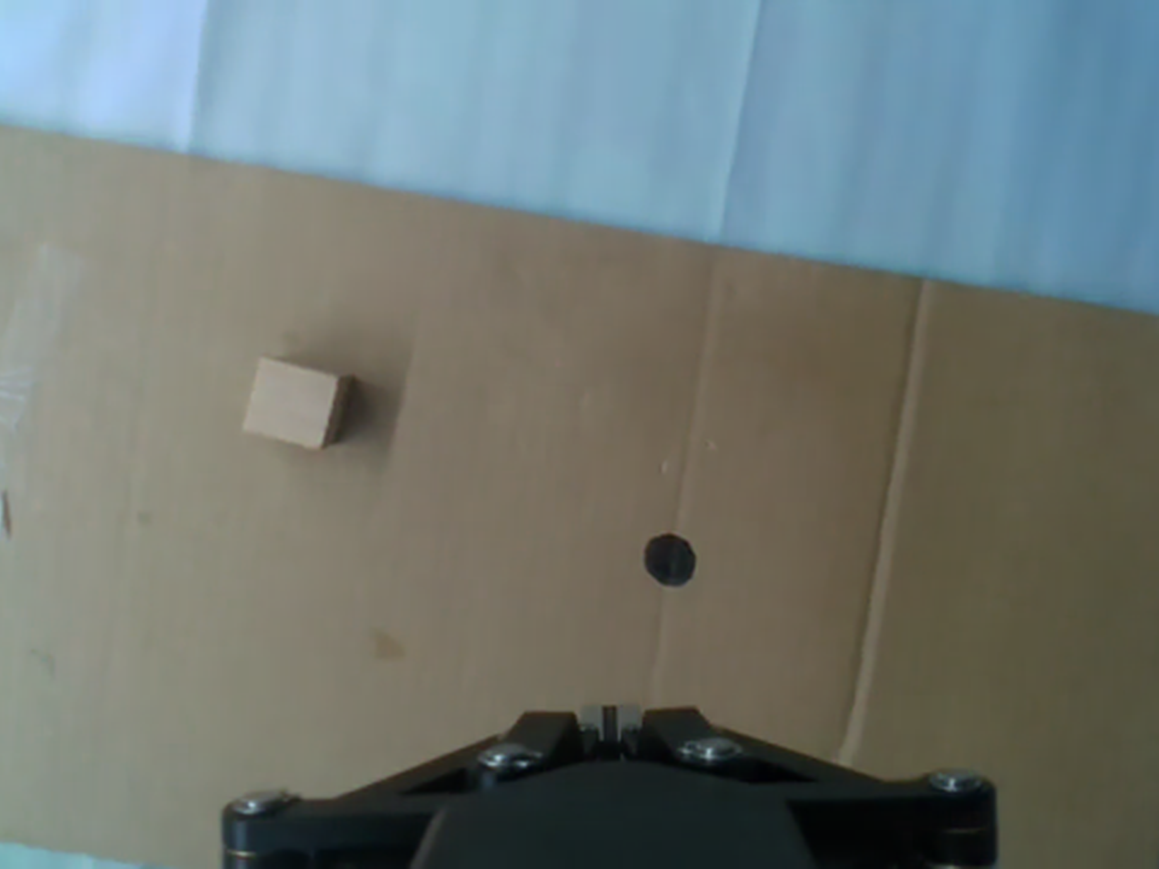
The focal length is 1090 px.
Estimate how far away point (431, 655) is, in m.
0.450
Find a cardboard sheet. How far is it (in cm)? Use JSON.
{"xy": [249, 614], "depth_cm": 44.6}
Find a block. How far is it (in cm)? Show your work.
Position in the image: (298, 394)
Endpoints: (251, 393), (342, 416)
Span in pixels = √((342 − 251)² + (416 − 393)²) = 94 px
Physical span ≈ 3.4 cm
Depth = focal length × physical span ÷ span in pixels = 1090 × 3.4 ÷ 94 = 39.4 cm
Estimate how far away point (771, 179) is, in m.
0.450
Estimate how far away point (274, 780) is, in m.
0.450
